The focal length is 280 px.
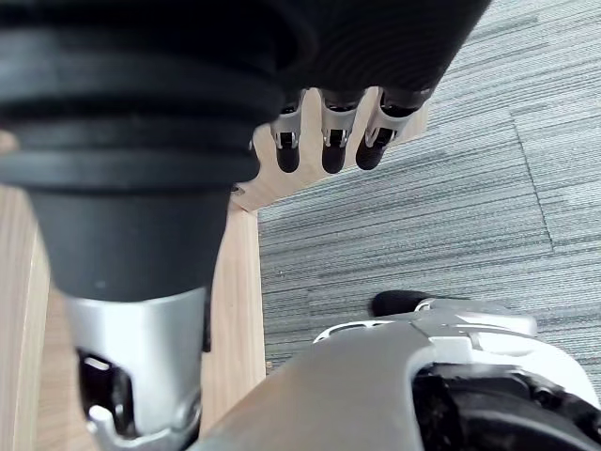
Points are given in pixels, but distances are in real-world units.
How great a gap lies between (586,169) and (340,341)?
2.336ft

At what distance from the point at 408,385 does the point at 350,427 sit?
0.083 ft

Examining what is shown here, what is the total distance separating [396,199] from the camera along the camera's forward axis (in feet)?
2.09

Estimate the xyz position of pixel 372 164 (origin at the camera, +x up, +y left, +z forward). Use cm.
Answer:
(4.4, -5.0, 17.5)

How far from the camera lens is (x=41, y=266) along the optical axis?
257mm

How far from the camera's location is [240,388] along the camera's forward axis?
23.70 inches

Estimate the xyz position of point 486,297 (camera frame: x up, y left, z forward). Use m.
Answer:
(-0.115, -0.370, 0.531)

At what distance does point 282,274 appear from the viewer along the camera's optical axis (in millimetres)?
689

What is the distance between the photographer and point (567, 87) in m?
0.57

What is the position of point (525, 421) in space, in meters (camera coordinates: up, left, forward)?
(-0.054, -0.069, 0.080)

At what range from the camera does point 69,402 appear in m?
0.27

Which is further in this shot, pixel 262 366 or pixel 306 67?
pixel 262 366

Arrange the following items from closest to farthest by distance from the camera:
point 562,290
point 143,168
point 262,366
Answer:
point 143,168
point 562,290
point 262,366

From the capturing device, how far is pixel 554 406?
8.8cm

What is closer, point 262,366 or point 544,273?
point 544,273

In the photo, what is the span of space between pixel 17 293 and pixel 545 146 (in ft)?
2.78

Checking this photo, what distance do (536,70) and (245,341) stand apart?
0.87 m

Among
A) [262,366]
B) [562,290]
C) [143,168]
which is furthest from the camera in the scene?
[262,366]

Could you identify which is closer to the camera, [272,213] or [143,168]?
[143,168]

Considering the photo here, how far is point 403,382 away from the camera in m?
0.08

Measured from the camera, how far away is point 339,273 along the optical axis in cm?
64.0

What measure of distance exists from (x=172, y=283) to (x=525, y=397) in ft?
0.39

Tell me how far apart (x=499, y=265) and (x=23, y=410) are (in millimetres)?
696
